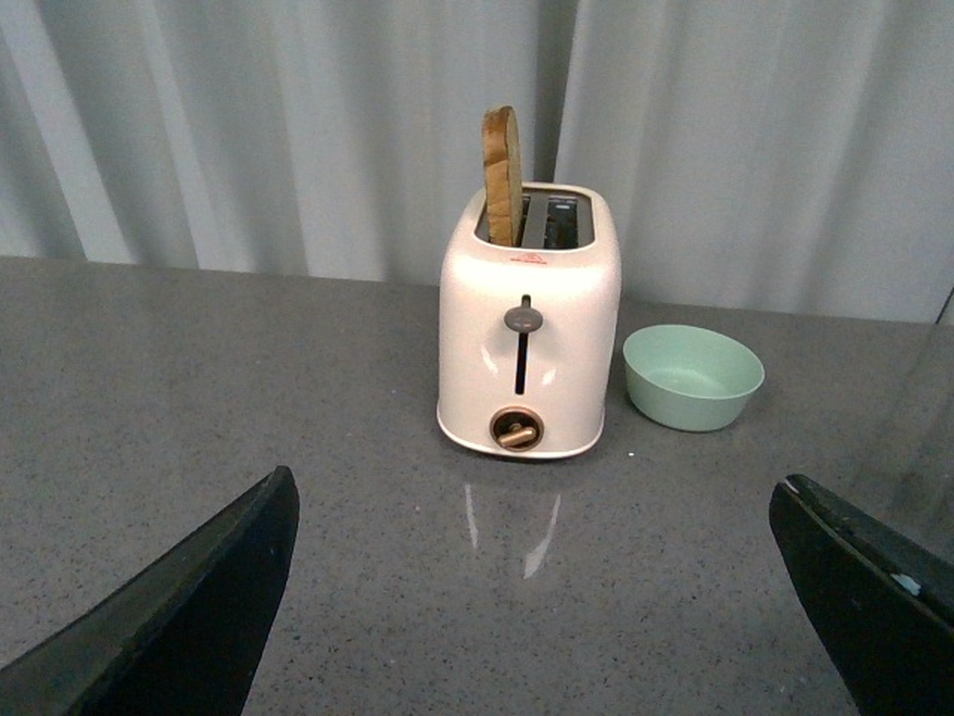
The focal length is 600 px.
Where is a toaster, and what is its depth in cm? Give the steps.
Pixel: (528, 309)
Endpoints: (440, 312), (614, 328)
Apparent span = √((614 − 440)² + (328 − 312)²) = 175 px
True span ≈ 11.8 cm
Depth = focal length × true span / apparent span = 600 × 11.8 / 175 = 40.5 cm
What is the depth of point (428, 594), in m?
0.360
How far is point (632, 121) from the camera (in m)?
0.609
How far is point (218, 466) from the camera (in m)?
0.454
